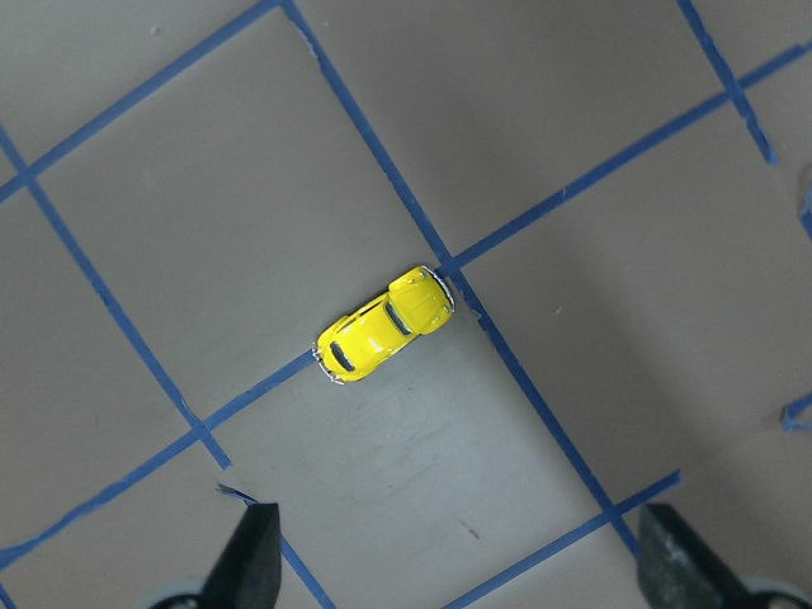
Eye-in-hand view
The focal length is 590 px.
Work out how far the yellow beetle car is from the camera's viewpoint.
Depth: 16.8 in.
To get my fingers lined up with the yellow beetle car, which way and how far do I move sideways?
Should be 0.4 in left.
